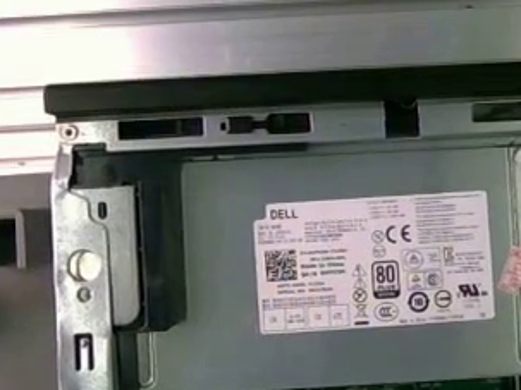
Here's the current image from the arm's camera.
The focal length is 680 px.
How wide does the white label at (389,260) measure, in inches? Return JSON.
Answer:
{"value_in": 1.6}
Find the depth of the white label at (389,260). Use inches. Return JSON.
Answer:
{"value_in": 8.8}
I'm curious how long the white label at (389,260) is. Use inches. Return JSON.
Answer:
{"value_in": 3.0}
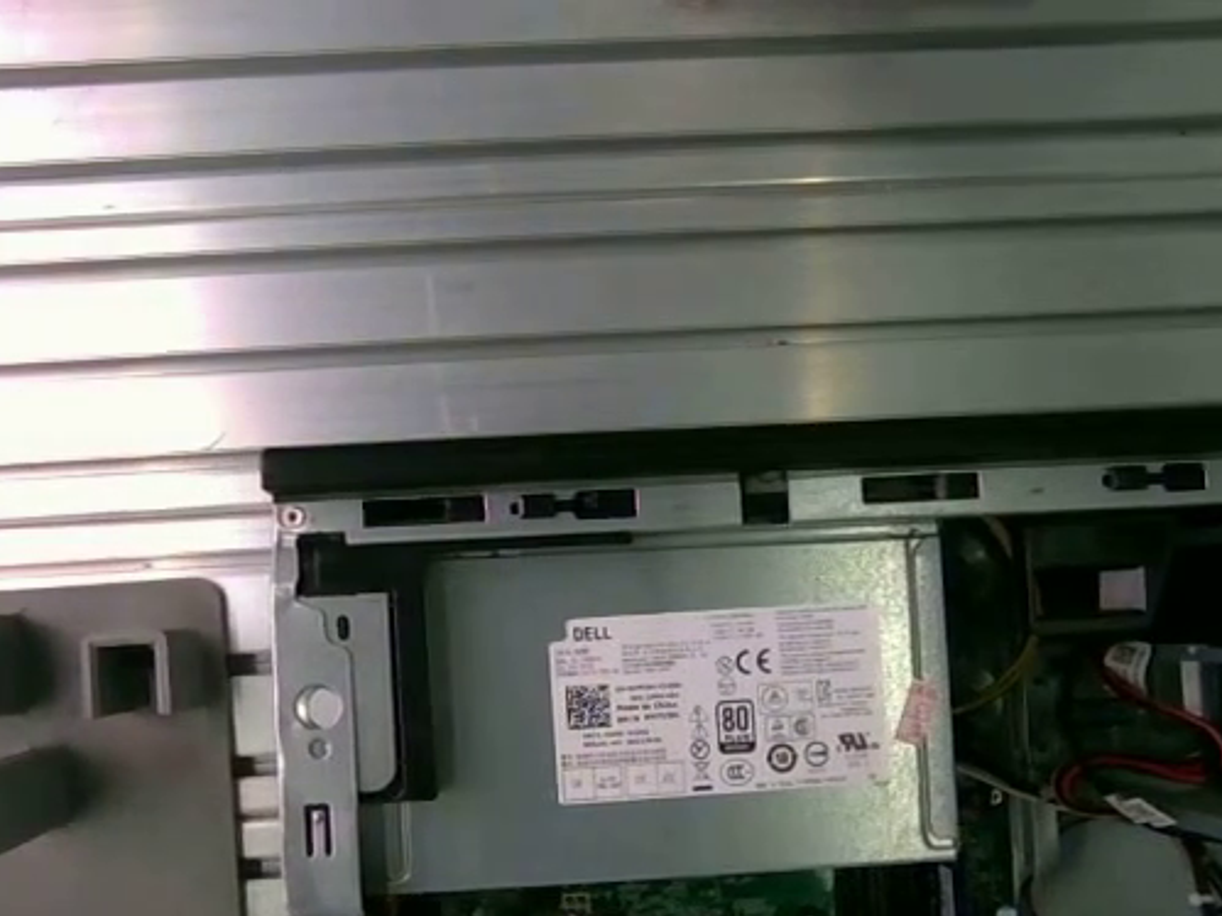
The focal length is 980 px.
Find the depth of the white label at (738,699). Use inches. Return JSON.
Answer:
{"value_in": 8.8}
